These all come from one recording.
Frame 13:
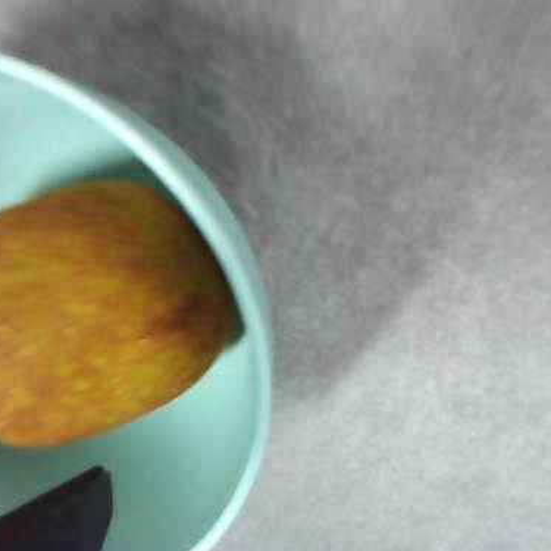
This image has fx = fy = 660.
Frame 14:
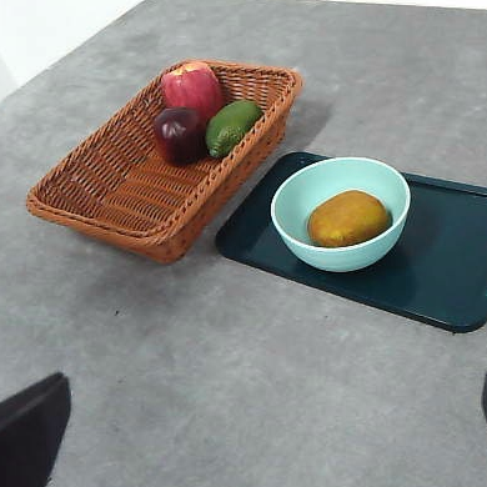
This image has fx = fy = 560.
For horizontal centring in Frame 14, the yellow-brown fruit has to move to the left.
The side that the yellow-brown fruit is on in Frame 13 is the left.
